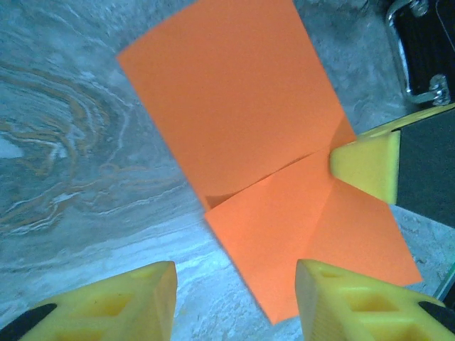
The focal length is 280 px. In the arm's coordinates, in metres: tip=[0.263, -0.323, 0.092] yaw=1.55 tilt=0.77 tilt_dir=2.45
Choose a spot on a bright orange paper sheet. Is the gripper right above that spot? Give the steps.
Bright orange paper sheet: at (228, 77)
Spot straight below the gripper: (165, 247)
Error right in the picture ≈ 0.026 m
Error up in the picture ≈ 0.097 m
Picture right, in the arm's axes = (cos(yaw), sin(yaw)) = (cos(1.55), sin(1.55)) = (0.021, 1.000)
Picture up, in the arm's axes = (-sin(yaw), cos(yaw)) = (-1.000, 0.021)
Move = error right × picture right + error up × picture up = 0.026 × (0.021, 1.000) + 0.097 × (-1.000, 0.021) = (-0.096, 0.028) m
New position = tip + move = (0.263, -0.323) + (-0.096, 0.028) = (0.167, -0.295) m
Distance to move = √((-0.096)² + 0.028²) = 0.100 m
Lined up (within 0.02 m)? 0.100 ≥ 0.02, so no
